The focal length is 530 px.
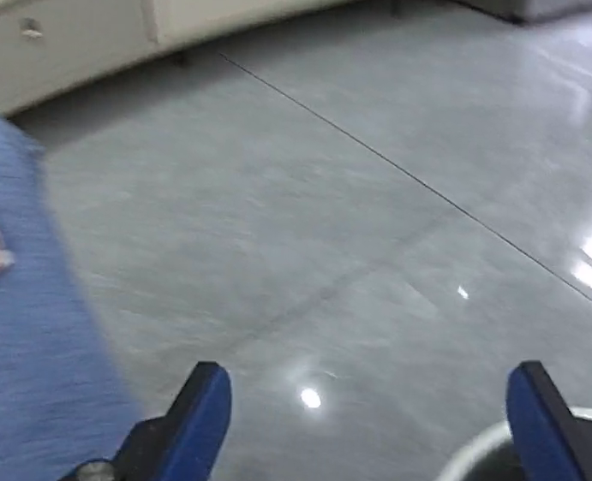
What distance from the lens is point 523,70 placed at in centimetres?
141.6

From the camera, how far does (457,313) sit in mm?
782

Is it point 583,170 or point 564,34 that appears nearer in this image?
point 583,170

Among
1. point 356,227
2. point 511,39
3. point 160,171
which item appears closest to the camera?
point 356,227

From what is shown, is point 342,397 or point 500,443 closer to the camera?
point 500,443

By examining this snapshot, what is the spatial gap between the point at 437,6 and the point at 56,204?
155.9 centimetres

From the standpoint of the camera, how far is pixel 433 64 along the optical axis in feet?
4.751

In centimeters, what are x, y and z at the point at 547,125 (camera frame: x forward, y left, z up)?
(117.6, -61.8, 28.8)

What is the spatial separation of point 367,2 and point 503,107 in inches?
35.07

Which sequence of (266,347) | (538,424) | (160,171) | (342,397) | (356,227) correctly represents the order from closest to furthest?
1. (538,424)
2. (342,397)
3. (266,347)
4. (356,227)
5. (160,171)

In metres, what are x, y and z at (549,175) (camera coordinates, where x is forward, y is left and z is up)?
(1.029, -0.540, 0.141)

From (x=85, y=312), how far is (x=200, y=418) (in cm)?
16.0

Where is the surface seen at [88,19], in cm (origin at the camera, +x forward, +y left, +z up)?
(117.2, 53.9, 54.6)

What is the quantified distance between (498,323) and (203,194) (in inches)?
24.14

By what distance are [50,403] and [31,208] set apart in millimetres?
148

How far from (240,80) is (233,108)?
0.157 metres

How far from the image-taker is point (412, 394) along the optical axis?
68.8cm

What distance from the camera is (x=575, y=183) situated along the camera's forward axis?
1002mm

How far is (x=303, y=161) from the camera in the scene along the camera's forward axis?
1110 millimetres

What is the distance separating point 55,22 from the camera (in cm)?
112.4

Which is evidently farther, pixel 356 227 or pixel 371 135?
pixel 371 135

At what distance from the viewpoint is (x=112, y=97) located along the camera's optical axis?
4.658 feet

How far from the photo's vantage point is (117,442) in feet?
0.571
